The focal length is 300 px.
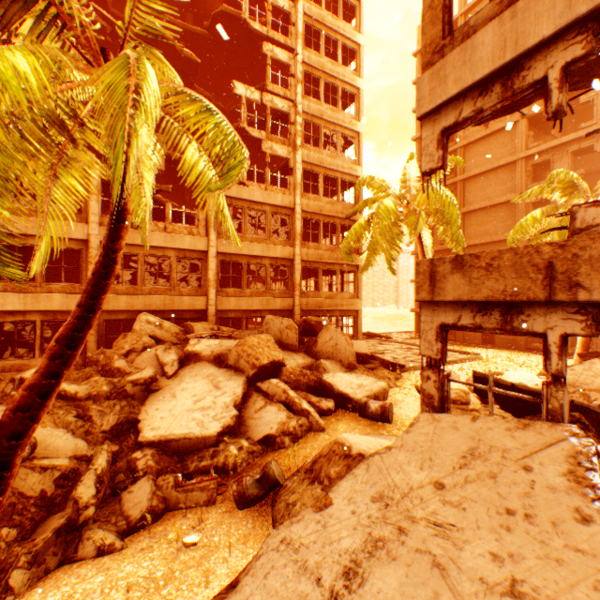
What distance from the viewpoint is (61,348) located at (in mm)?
3191

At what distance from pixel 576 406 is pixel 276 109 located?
62.0 feet

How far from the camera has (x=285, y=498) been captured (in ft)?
16.3

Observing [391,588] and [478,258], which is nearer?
[391,588]

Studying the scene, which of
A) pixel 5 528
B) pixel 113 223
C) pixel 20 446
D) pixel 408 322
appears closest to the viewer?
pixel 20 446

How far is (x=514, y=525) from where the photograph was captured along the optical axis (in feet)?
7.13

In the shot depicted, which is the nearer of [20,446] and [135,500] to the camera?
[20,446]

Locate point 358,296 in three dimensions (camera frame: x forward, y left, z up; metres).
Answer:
(20.31, -3.97, 0.22)

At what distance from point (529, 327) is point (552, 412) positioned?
0.97 m

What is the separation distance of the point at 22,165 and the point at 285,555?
5.36 metres

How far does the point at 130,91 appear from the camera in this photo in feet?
9.52

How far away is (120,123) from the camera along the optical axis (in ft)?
9.36

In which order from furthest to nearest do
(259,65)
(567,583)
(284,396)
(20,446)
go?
(259,65) → (284,396) → (20,446) → (567,583)

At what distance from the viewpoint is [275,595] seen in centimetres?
211

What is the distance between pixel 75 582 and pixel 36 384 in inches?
123

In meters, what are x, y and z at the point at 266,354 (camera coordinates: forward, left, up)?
(10.07, 1.12, -1.84)

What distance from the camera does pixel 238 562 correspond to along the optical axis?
14.6 ft

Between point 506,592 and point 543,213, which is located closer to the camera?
point 506,592

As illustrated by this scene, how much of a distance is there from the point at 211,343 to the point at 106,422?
4.43 metres

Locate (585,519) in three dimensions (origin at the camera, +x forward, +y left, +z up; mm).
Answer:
(2096, -1994, -1536)

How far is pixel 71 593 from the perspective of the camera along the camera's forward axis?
12.4 feet

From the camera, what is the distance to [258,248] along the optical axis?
656 inches

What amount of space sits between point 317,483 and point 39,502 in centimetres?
479
